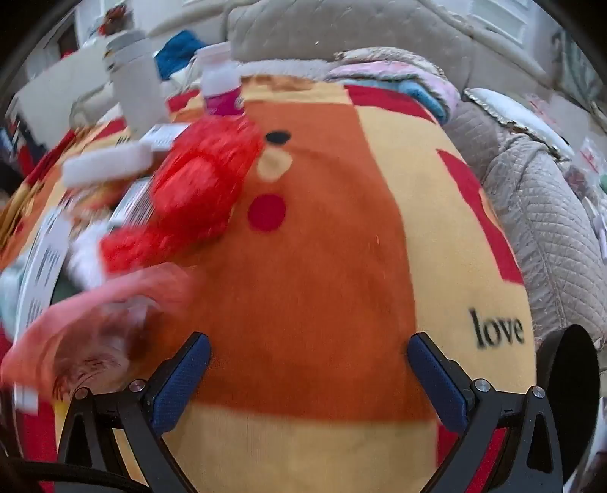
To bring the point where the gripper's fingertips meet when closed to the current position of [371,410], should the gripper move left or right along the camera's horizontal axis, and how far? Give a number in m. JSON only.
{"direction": "right", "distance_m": 0.028}

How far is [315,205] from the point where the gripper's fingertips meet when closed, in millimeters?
80

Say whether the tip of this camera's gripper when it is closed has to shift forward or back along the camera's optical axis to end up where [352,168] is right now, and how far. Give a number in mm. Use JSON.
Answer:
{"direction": "forward", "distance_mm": 38}

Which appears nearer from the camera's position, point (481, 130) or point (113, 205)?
point (113, 205)

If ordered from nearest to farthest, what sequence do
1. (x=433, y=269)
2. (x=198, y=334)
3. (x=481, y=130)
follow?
(x=198, y=334)
(x=433, y=269)
(x=481, y=130)

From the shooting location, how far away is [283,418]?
88 millimetres

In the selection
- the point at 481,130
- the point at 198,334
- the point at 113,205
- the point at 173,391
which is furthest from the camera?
the point at 481,130

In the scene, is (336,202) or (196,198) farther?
(336,202)

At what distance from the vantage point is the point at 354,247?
0.431 ft

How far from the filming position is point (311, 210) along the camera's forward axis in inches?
5.78

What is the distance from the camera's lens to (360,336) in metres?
0.11

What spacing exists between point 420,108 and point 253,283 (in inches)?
14.97

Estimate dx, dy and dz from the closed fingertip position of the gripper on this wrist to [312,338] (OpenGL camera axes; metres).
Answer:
(0.002, 0.004, 0.022)

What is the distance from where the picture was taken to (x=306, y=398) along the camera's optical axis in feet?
0.30

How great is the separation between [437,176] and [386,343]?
16.0cm

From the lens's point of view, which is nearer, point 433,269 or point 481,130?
point 433,269

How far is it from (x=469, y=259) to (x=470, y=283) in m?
0.02

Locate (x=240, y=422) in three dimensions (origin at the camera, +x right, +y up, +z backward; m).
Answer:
(-0.030, -0.070, -0.087)

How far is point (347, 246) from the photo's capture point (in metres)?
0.13

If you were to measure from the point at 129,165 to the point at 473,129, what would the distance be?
41.73 inches

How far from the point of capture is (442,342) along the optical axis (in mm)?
104

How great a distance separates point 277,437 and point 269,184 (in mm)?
158

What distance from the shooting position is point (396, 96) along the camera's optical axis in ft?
0.97

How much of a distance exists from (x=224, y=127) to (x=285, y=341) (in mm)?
132

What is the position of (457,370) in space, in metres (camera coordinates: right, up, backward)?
(0.059, -0.039, -0.071)

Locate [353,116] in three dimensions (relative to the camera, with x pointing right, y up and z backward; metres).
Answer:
(0.058, 0.182, -0.232)

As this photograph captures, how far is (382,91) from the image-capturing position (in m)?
0.30
